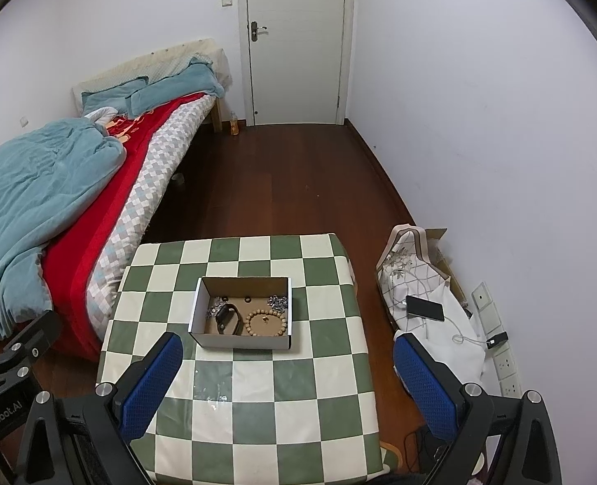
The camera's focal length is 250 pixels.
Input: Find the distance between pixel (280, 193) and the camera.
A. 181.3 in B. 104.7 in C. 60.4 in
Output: C. 60.4 in
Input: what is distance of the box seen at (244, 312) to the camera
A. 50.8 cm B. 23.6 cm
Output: A. 50.8 cm
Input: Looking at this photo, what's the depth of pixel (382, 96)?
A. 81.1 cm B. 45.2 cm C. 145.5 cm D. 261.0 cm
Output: C. 145.5 cm
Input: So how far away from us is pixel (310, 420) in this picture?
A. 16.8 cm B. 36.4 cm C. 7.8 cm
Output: B. 36.4 cm
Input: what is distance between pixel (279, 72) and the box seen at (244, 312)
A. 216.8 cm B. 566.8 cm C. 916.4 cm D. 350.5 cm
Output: A. 216.8 cm
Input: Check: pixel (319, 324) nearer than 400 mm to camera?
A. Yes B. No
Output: B. No
